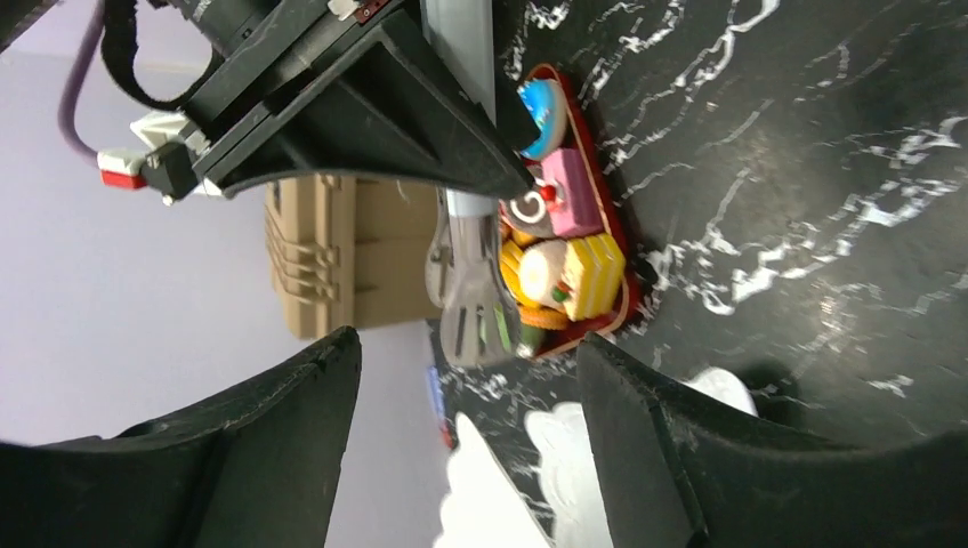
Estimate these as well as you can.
Which horizontal side of the blue donut does the robot's hand occupy in the photo?
a: left
b: right
-> a: left
Is the gripper to the left or right of the red tray at (563, 341) in the image?
a: right
b: left
-> b: left
